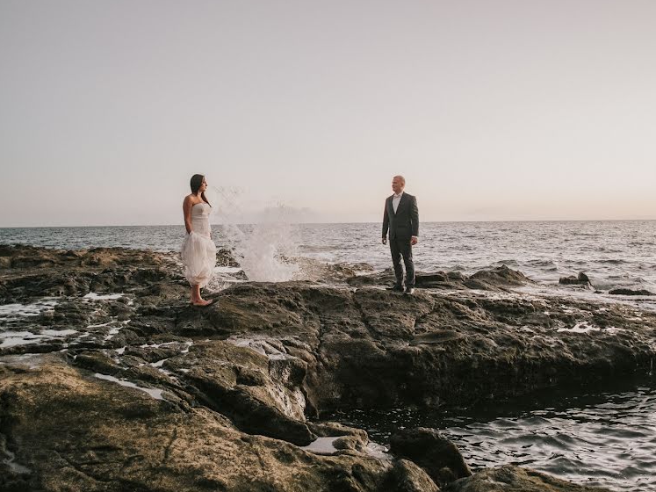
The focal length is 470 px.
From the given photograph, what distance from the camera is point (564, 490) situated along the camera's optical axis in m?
3.46

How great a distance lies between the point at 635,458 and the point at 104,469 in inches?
225

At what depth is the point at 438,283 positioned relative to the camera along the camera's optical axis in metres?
12.3

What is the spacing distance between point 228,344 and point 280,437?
7.57 ft

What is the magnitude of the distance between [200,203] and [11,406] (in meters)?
5.21

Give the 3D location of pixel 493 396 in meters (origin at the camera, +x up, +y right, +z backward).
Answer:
(-2.41, 2.64, -7.41)

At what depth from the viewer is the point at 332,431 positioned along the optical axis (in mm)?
4496

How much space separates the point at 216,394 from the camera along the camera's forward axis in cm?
472

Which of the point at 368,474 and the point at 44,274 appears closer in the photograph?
the point at 368,474

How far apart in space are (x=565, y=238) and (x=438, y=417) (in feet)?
205

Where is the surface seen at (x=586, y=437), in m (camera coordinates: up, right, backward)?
(-2.49, 3.34, -6.00)

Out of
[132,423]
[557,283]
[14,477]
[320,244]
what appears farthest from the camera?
[320,244]

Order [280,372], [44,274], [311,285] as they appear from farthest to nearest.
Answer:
[44,274], [311,285], [280,372]

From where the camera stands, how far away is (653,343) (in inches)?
345

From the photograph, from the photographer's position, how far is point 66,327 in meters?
7.32

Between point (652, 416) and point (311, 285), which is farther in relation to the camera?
point (311, 285)

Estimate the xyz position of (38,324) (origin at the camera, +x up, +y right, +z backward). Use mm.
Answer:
(-1249, -4595, -7483)

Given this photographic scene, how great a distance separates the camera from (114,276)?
13.2 metres

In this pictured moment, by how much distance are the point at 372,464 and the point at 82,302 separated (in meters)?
7.66

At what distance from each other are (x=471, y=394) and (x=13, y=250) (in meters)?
26.5

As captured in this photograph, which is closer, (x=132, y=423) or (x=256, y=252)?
(x=132, y=423)

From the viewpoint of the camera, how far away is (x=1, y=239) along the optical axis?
7400 centimetres

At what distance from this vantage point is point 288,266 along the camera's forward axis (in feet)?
55.6
